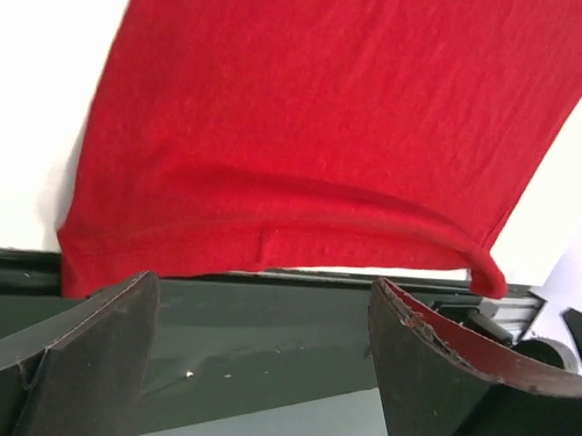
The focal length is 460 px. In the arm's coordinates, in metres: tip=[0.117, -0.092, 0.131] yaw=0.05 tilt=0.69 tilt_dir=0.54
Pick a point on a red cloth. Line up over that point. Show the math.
Red cloth: pixel (309, 106)
Where the gripper would land: (131, 162)
Offset right in the picture ≈ 0.115 m
Offset up in the picture ≈ 0.007 m
Picture right, in the arm's axes = (cos(yaw), sin(yaw)) = (cos(0.05), sin(0.05)) = (0.999, 0.050)
Picture up, in the arm's axes = (-sin(yaw), cos(yaw)) = (-0.050, 0.999)
Move = offset right * picture right + offset up * picture up = 0.115 * (0.999, 0.050) + 0.007 * (-0.050, 0.999) = (0.115, 0.013) m
Target = tip + move = (0.117, -0.092) + (0.115, 0.013) = (0.232, -0.079) m
Length of the move = sqrt(0.115^2 + 0.013^2) = 0.116 m
Already lined up (within 0.02 m)? 0.116 >= 0.02, so no
